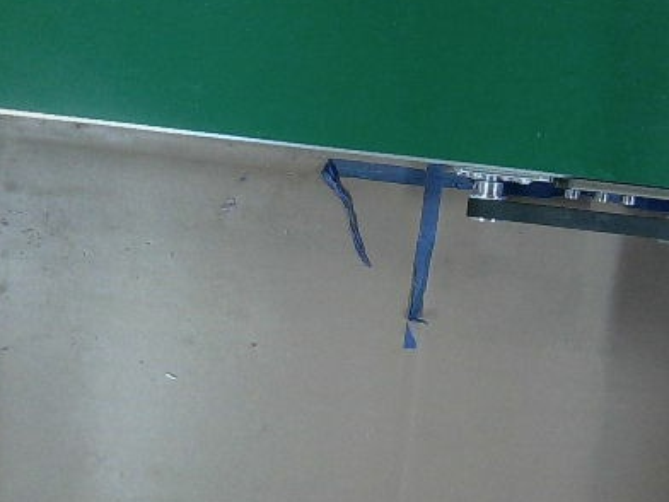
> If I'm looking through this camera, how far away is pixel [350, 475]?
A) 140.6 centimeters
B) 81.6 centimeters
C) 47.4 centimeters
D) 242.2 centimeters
C
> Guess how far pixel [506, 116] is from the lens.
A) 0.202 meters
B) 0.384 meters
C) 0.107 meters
B
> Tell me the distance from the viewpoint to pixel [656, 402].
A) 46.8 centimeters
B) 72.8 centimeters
A
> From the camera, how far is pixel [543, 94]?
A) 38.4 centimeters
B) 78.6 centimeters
A
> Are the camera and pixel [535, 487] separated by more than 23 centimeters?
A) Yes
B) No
A
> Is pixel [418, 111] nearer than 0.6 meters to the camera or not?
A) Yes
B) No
A
